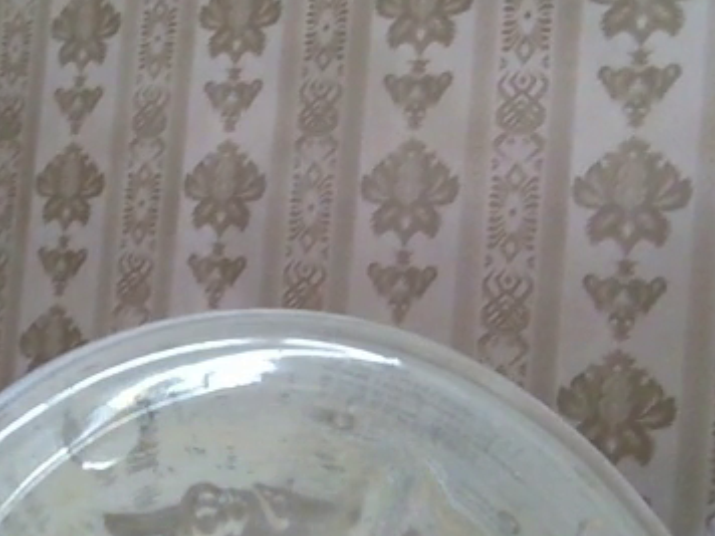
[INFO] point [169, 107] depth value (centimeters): 61.5
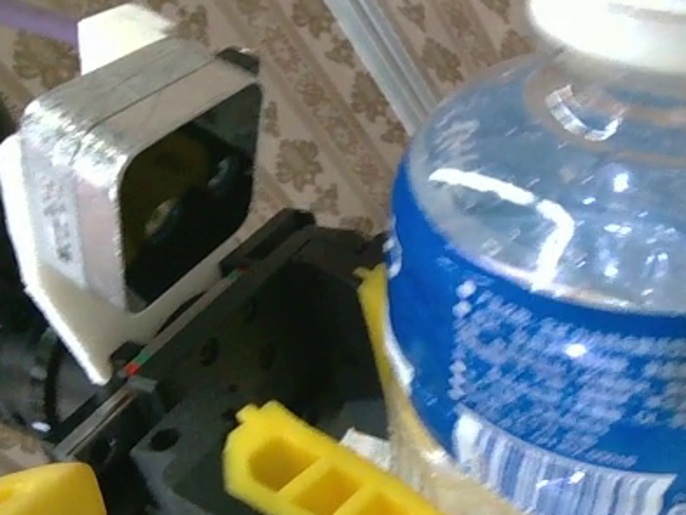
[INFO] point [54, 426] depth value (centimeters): 19.4
